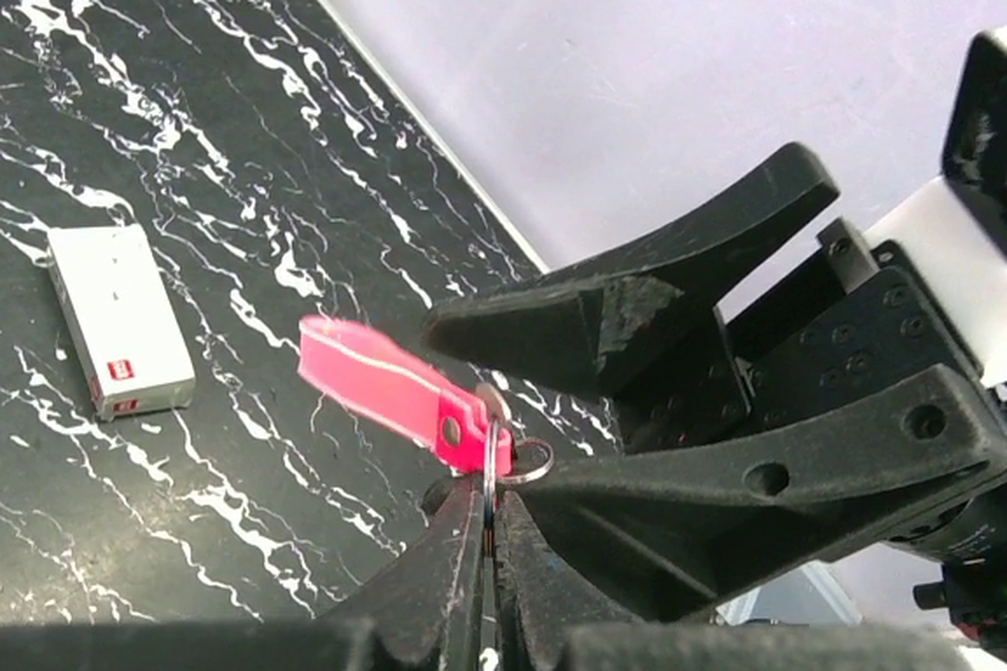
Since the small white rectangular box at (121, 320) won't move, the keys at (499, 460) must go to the left in the image to meet it.
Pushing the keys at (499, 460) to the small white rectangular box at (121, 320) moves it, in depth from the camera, farther
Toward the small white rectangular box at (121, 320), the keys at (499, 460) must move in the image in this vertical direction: up.
